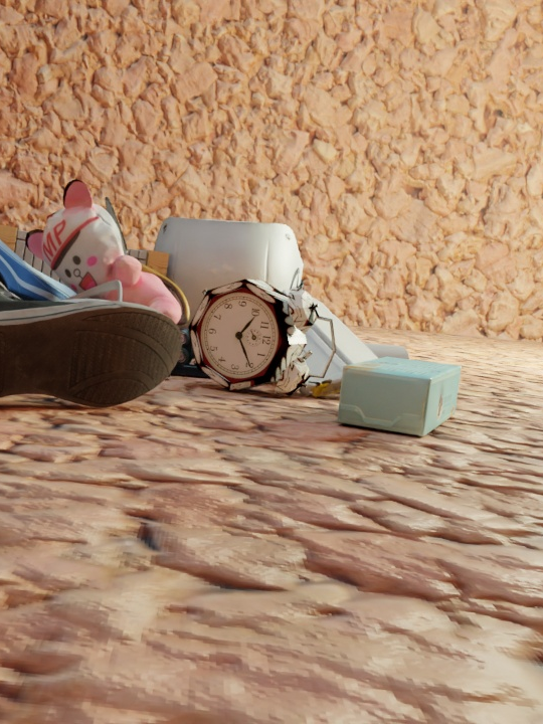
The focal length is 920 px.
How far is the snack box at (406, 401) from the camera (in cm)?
83.0
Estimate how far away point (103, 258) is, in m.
1.10
